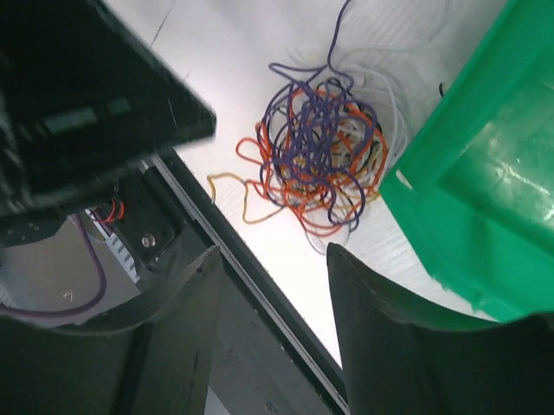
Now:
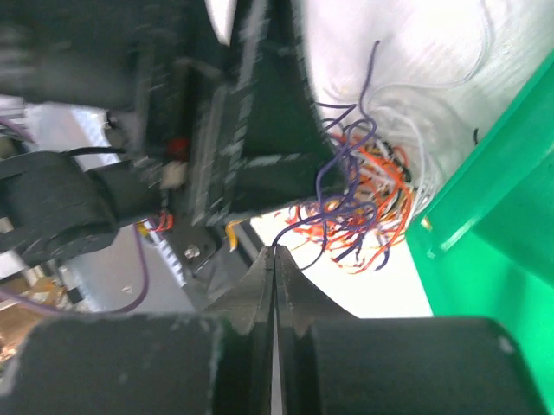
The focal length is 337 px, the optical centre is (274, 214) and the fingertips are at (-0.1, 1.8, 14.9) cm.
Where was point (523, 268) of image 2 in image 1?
[483, 216]
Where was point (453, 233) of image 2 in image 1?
[427, 180]
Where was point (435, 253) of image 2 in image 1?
[412, 202]
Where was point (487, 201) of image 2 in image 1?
[455, 150]
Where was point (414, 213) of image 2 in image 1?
[387, 166]
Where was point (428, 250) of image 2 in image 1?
[405, 199]
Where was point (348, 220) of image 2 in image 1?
[322, 180]
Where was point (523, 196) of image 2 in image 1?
[482, 147]
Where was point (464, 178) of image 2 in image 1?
[435, 128]
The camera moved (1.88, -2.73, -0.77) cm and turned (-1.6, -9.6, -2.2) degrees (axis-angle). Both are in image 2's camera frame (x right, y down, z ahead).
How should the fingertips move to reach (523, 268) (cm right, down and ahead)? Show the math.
Match in image 1: (483, 216)
Lens distortion: small
Corrected for the turn = (483, 216) rotated by (1.6, 9.6, 2.2) degrees = (571, 216)
Shift in y = 216 − 268 = -52 px
Pixels from centre = 216 − 214 = 2 px
Depth = (focal length × move down − pixels from centre × move ahead) ÷ shift = (337 × (-2.73) − 2 × (-0.77)) ÷ (-52) = (-920.01 − (-1.54)) ÷ (-52) = -918.47 ÷ (-52) = 17.7 cm
Right of the camera ≈ 13.4 cm
Down from the camera ≈ 2.9 cm
From the fingertips = (right, down, depth) − fingertips = (13.4, 2.9, 17.7) − (-0.1, 1.8, 14.9) = (13.5, 1.1, 2.8) cm
Between the fingers? no
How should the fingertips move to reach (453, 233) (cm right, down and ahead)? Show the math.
Match in image 1: (427, 180)
Lens distortion: small
Corrected for the turn = (427, 180) rotated by (1.6, 9.6, 2.2) degrees = (504, 174)
Shift in y = 174 − 233 = -59 px
Pixels from centre = 174 − 214 = -40 px
Depth = (focal length × move down − pixels from centre × move ahead) ÷ shift = (337 × (-2.73) − (-40) × (-0.77)) ÷ (-59) = (-920.01 − 30.8) ÷ (-59) = -950.81 ÷ (-59) = 16.1 cm
Right of the camera = (x − centre x) × depth ÷ focal length = (453 − 274) × 16.1 ÷ 337 = 8.6 cm
Down from the camera = (y − centre y) × depth ÷ focal length = (233 − 214) × 16.1 ÷ 337 = 0.9 cm
From the fingertips = (right, down, depth) − fingertips = (8.6, 0.9, 16.1) − (-0.1, 1.8, 14.9) = (8.7, -0.9, 1.2) cm
Between the fingers? no
